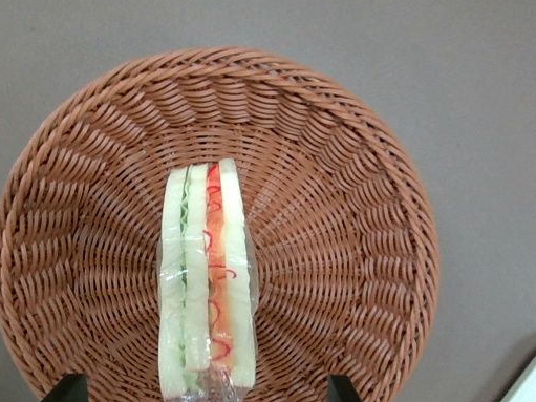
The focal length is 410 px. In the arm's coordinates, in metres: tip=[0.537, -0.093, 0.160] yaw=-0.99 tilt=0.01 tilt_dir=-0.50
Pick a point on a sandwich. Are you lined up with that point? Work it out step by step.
Sandwich: at (205, 277)
Where the gripper would land: (215, 343)
Error right in the picture ≈ -0.006 m
Error up in the picture ≈ 0.028 m
Picture right, in the arm's axes = (cos(yaw), sin(yaw)) = (cos(-0.99), sin(-0.99)) = (0.549, -0.836)
Picture up, in the arm's axes = (-sin(yaw), cos(yaw)) = (0.836, 0.549)
Move = error right * picture right + error up * picture up = -0.006 * (0.549, -0.836) + 0.028 * (0.836, 0.549) = (0.020, 0.020) m
Goal = tip + move = (0.537, -0.093) + (0.020, 0.020) = (0.557, -0.073) m
Length of the move = sqrt(0.020^2 + 0.020^2) = 0.028 m
Lined up (within 0.02 m)? 0.028 >= 0.02, so no
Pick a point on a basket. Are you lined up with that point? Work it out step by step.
Basket: at (343, 234)
Where the gripper would land: (215, 343)
Error right in the picture ≈ 0.091 m
Error up in the picture ≈ 0.040 m
Picture right, in the arm's axes = (cos(yaw), sin(yaw)) = (cos(-0.99), sin(-0.99)) = (0.549, -0.836)
Picture up, in the arm's axes = (-sin(yaw), cos(yaw)) = (0.836, 0.549)
Move = error right * picture right + error up * picture up = 0.091 * (0.549, -0.836) + 0.040 * (0.836, 0.549) = (0.083, -0.054) m
Goal = tip + move = (0.537, -0.093) + (0.083, -0.054) = (0.620, -0.147) m
Length of the move = sqrt(0.083^2 + (-0.054)^2) = 0.099 m
Lined up (within 0.02 m)? 0.099 >= 0.02, so no
